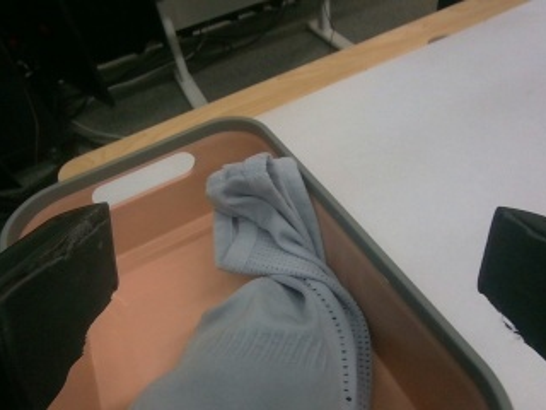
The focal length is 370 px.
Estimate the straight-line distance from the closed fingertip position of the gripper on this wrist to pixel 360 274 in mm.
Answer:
117

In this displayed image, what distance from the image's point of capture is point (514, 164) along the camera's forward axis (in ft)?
1.101

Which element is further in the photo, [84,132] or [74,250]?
[84,132]

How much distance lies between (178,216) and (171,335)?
0.103 m

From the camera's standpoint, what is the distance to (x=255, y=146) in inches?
11.55

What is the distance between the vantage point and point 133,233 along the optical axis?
1.027 feet

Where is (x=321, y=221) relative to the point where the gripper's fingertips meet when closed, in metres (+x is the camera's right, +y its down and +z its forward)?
(0.024, 0.003, 0.124)

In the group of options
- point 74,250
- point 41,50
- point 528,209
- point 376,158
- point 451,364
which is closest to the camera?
point 74,250

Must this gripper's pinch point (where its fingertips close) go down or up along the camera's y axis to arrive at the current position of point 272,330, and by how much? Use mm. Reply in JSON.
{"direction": "down", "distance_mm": 53}

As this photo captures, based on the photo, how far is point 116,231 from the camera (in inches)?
11.96

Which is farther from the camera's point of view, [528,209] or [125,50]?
[125,50]

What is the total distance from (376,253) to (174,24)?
5.482 ft

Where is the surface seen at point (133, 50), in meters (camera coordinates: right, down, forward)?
(-0.717, -0.795, 1.880)

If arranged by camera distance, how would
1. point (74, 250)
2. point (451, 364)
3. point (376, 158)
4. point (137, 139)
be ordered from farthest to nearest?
point (137, 139) > point (376, 158) > point (451, 364) > point (74, 250)

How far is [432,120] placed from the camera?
1.281 ft

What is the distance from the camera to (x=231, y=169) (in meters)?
0.226

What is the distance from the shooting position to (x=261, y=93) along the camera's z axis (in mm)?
509

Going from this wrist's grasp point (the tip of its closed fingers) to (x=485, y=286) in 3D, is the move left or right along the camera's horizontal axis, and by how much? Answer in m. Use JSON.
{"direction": "right", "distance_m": 0.043}

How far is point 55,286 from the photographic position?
66mm

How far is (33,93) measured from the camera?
4.135ft

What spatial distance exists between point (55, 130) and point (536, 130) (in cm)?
150.5

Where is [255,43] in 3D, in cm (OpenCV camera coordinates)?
(-9.5, -84.2, 192.7)

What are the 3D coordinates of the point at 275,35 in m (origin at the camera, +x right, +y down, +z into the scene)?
(0.012, -0.896, 1.951)

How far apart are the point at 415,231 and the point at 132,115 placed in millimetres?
1598

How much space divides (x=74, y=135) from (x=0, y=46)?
1.541ft

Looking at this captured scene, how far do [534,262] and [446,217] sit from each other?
0.823 feet

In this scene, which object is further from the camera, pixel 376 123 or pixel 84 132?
pixel 84 132
